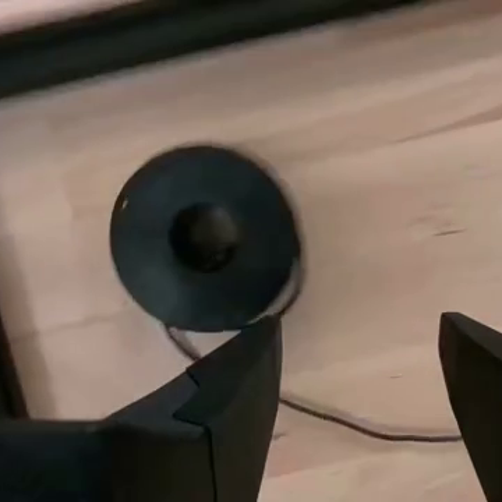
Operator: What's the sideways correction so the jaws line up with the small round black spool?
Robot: 0.06m left
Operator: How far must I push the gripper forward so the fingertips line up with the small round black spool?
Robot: 0.08m
